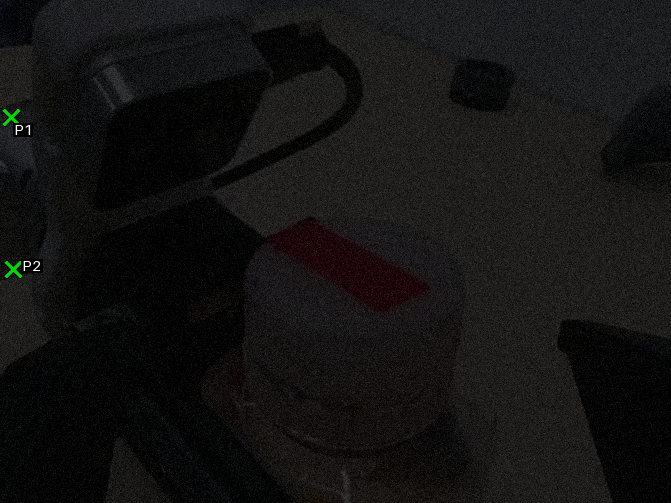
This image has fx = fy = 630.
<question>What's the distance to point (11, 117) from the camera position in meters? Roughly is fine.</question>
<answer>0.22</answer>
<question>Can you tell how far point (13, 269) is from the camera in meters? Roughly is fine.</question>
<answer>0.22</answer>
